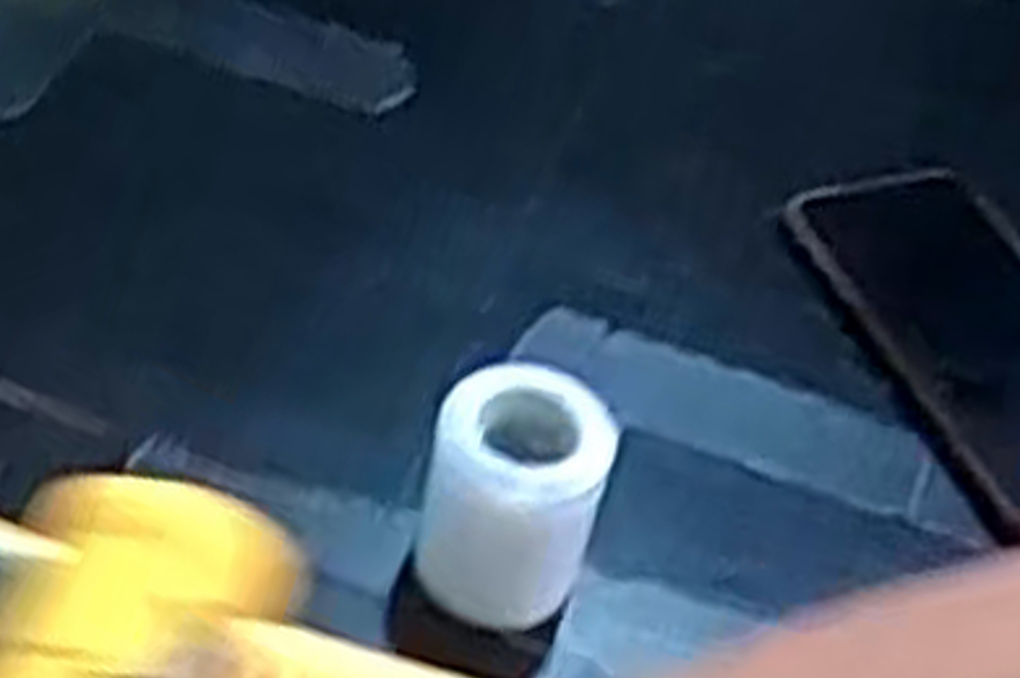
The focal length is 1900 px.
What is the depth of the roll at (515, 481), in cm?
58.1
